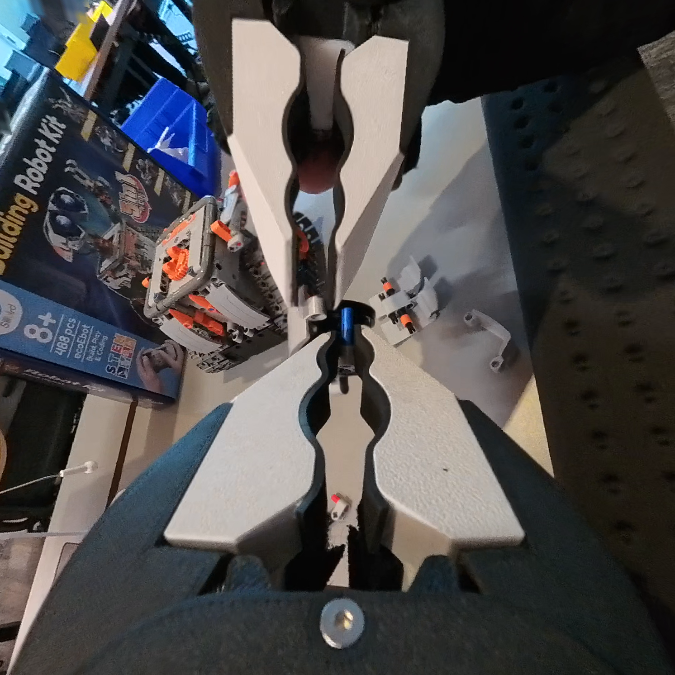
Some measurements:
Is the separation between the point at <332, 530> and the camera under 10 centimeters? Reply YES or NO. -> NO
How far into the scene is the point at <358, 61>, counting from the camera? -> Roughly 14.8 centimeters
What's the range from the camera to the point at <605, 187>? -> Roughly 23.0 centimeters
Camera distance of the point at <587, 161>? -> Roughly 24.4 centimeters
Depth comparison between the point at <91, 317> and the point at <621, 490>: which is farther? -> The point at <91, 317>
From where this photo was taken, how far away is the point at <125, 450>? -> Roughly 48.1 centimeters
